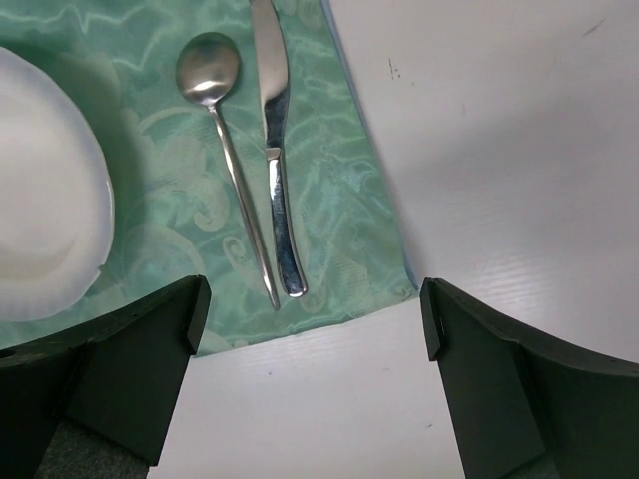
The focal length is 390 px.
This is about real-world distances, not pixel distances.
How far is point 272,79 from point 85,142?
5.37 inches

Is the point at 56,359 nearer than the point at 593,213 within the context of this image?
Yes

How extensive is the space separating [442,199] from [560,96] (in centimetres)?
9.7

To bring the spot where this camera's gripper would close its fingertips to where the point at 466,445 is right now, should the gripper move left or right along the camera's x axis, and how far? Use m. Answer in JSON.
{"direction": "right", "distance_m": 0.044}

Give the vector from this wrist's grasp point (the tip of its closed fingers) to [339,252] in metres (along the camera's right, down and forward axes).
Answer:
(0.014, -0.007, 0.142)

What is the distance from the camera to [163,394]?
0.117 metres

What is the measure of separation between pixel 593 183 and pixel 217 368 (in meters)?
0.324

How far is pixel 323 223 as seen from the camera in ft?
0.946

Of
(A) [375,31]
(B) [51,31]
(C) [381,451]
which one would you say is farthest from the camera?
(C) [381,451]

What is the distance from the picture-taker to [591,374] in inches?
2.42

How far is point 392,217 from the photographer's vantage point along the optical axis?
0.276 meters

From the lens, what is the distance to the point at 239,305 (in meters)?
0.314

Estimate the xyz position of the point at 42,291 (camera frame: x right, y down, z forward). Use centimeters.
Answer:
(-22.5, 4.3, 30.5)

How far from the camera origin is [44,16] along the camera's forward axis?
10.96 inches

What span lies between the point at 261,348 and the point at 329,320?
0.234ft

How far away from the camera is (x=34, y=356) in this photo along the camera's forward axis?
0.244ft

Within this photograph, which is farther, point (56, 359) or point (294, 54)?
point (294, 54)

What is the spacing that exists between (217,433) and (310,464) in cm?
9.0

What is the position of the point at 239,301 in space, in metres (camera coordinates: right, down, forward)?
(-0.071, 0.052, 0.314)

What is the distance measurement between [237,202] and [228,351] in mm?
133

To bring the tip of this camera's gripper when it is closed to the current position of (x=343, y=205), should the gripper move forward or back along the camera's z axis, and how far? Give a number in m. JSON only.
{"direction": "forward", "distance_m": 0.134}

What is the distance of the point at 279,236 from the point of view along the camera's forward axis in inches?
11.69

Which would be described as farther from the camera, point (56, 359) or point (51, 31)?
point (51, 31)

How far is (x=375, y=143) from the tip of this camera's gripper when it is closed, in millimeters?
156

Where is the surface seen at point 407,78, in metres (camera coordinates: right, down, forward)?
(0.053, -0.106, 0.260)

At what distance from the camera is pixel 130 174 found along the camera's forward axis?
0.981 ft

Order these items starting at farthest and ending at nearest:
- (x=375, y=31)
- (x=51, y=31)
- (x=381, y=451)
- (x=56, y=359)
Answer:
(x=381, y=451) > (x=51, y=31) > (x=375, y=31) > (x=56, y=359)
